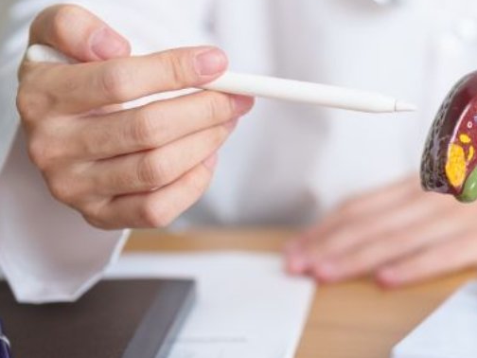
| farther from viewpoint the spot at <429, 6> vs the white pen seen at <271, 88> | the spot at <429, 6> |
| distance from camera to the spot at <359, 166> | 1078 mm |
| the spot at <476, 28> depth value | 1058 mm |
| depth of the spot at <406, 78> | 1065 mm |
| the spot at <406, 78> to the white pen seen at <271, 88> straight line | 318 mm |
